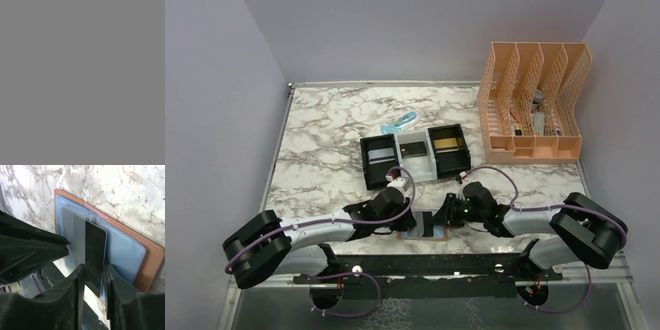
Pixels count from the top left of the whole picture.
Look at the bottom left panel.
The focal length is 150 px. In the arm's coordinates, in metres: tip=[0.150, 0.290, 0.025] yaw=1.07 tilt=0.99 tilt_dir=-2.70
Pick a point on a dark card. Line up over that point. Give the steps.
Dark card: at (95, 247)
Spot straight below the gripper: (101, 264)
Error right in the image ≈ -0.009 m
Error up in the image ≈ 0.016 m
Image right, in the arm's axes = (cos(yaw), sin(yaw)) = (cos(1.07), sin(1.07)) = (0.480, 0.877)
Image up, in the arm's axes = (-sin(yaw), cos(yaw)) = (-0.877, 0.480)
Move = error right · image right + error up · image up = -0.009 · (0.480, 0.877) + 0.016 · (-0.877, 0.480) = (-0.018, 0.000) m
New position = tip + move = (0.150, 0.290) + (-0.018, 0.000) = (0.132, 0.290) m
Distance to move = √((-0.018)² + 0.000²) = 0.018 m
Already lined up (within 0.02 m)? 0.018 < 0.02, so yes
